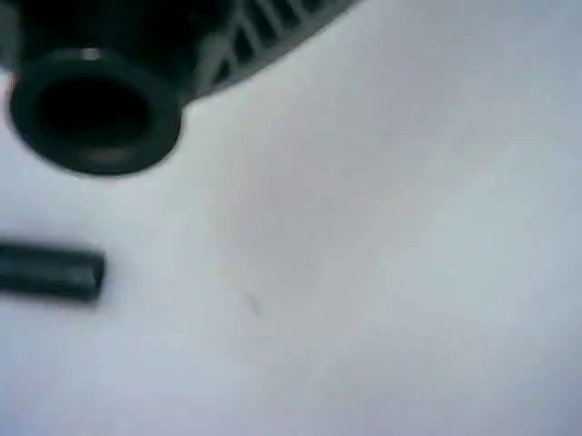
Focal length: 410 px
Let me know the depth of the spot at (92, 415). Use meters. approx. 0.231 m
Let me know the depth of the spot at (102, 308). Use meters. approx. 0.257 m
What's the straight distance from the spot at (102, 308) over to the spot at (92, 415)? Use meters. approx. 0.060 m
